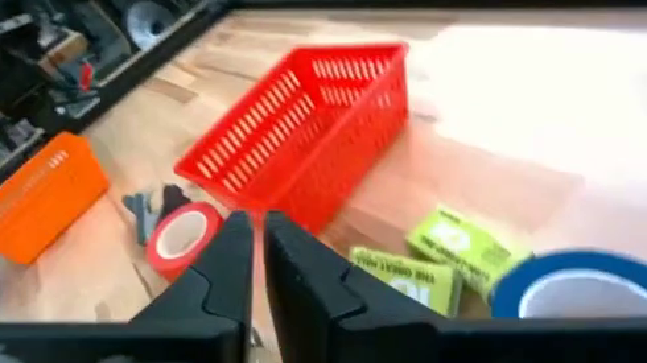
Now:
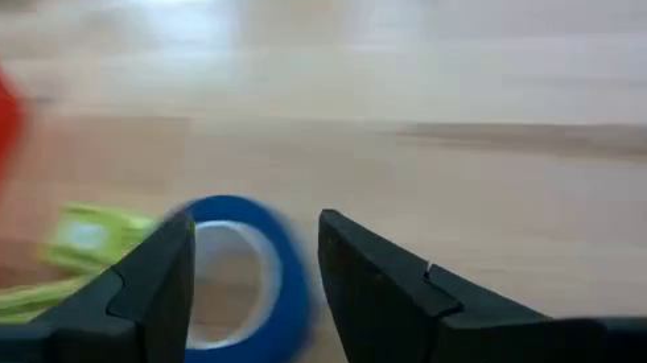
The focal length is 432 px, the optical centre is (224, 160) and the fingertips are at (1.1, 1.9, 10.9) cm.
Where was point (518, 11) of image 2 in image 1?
out of view
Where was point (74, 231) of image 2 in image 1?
[438, 229]
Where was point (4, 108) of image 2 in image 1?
[396, 114]
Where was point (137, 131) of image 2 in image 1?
[518, 168]
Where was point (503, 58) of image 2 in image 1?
out of view
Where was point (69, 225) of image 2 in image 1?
[435, 223]
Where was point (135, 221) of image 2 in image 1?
[500, 241]
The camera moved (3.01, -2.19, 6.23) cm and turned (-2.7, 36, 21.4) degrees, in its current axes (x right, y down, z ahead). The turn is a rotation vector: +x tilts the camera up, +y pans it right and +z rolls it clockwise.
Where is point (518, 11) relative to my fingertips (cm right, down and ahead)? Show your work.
Same point in image 1: out of view, so can't triangulate
Depth by eye ≈ 18.1 cm
Right of the camera ≈ 12.5 cm
Down from the camera ≈ -6.3 cm
Offset = (right, down, depth) - fingertips = (12.5, -6.3, 18.1) - (1.1, 1.9, 10.9) = (11.4, -8.2, 7.2) cm
If I closed now, would that point be between the fingertips? no
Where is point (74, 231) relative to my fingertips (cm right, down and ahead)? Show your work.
Same point in image 1: (438, 229)
Lens distortion: small
Without the rotation = (438, 229) rotated by (2.7, -36, -21.4) degrees = (162, 176)
Parallax in x = 162 - 74 = 88 px
Pixels from centre = 162 - 224 = -62 px
Depth = (focal length * move right - pixels from centre * move ahead) / parallax = (432 * 3.01 - (-62) * 6.23) / 88 = (1300.32 - (-386.26)) / 88 = 1686.58 / 88 = 19.2 cm
Right of the camera = (x - centre x) * depth / focal length = (74 - 224) * 19.2 / 432 = -6.7 cm
Down from the camera = (y - centre y) * depth / focal length = (231 - 160) * 19.2 / 432 = 3.2 cm
Offset = (right, down, depth) - fingertips = (-6.7, 3.2, 19.2) - (1.1, 1.9, 10.9) = (-7.8, 1.3, 8.3) cm
If I closed now, would that point be between the fingertips? no
